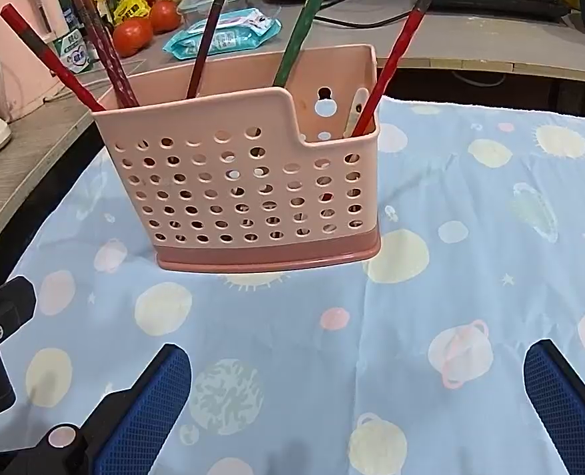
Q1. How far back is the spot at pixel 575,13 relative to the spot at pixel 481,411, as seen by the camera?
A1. 40.0 cm

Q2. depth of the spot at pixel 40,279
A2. 35.0 cm

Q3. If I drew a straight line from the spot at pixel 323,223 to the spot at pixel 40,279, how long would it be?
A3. 28.3 cm

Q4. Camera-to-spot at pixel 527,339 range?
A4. 23.2 cm

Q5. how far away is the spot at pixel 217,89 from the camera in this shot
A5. 27.8 cm

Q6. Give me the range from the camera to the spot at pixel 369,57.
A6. 25.0 cm

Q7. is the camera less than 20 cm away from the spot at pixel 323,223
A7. No

